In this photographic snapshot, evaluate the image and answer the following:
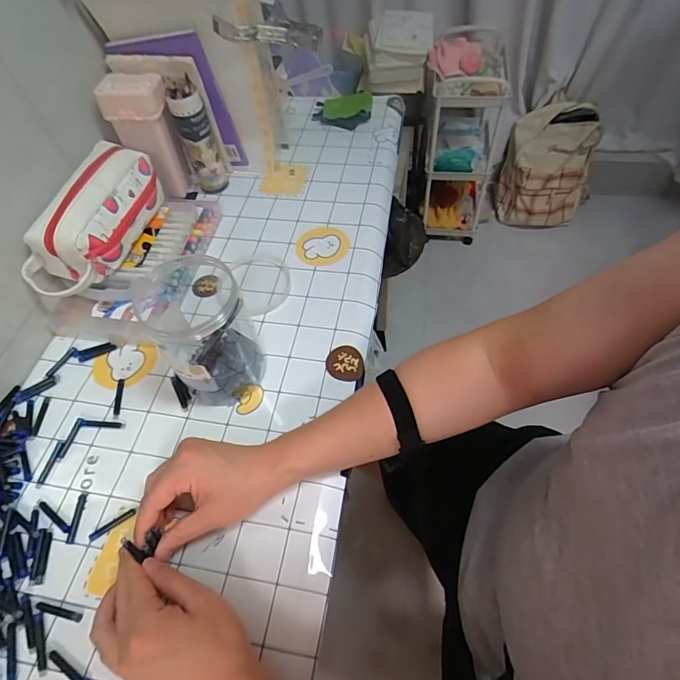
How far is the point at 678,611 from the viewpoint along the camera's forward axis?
23.0cm

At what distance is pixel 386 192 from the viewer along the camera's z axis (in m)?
0.74

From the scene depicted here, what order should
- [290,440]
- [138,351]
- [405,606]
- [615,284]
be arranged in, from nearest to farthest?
[615,284] → [290,440] → [138,351] → [405,606]

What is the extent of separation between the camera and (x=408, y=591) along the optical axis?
110.5 centimetres

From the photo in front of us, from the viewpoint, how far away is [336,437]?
42.1 centimetres

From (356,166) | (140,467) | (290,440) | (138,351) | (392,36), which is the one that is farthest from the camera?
(392,36)

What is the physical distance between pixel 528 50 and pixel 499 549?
2.18 m

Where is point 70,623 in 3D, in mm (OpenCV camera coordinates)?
(-245, 258, 396)

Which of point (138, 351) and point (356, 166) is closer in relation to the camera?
point (138, 351)

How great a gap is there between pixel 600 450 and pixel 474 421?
0.13 m

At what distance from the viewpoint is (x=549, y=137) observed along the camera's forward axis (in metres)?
1.59

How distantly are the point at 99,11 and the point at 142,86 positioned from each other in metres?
0.10

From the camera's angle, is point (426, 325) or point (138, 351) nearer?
point (138, 351)

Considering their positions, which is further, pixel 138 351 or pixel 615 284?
pixel 138 351

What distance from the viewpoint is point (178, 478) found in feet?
1.27

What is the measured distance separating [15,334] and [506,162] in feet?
5.72

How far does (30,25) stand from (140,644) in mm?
660

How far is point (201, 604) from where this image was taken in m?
0.35

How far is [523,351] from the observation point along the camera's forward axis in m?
0.39

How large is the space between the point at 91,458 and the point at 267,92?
0.60 meters

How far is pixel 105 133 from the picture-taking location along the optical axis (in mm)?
643

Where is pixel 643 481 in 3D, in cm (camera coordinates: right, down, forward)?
(18.9, 8.8, 27.2)

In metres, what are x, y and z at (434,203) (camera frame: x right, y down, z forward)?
(0.402, -0.579, 1.843)
